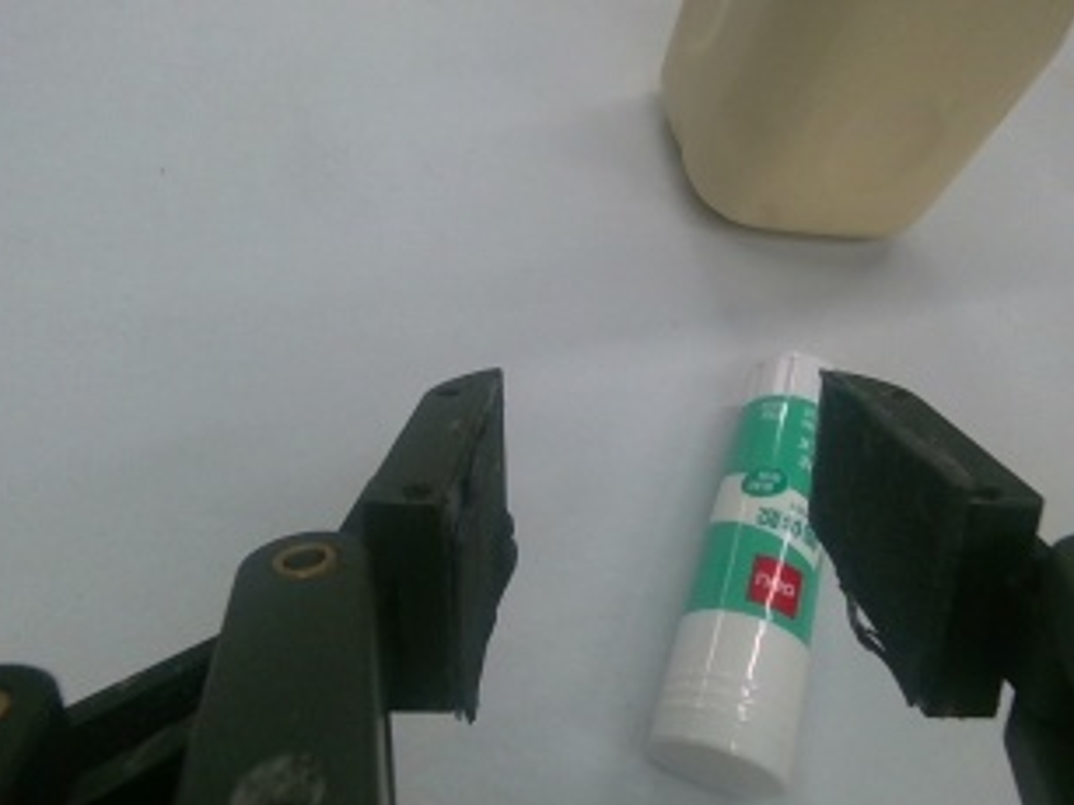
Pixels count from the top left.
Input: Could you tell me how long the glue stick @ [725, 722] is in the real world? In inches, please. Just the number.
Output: 3.8
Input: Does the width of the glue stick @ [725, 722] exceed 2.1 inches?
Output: No
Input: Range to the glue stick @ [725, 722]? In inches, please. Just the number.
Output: 5.3
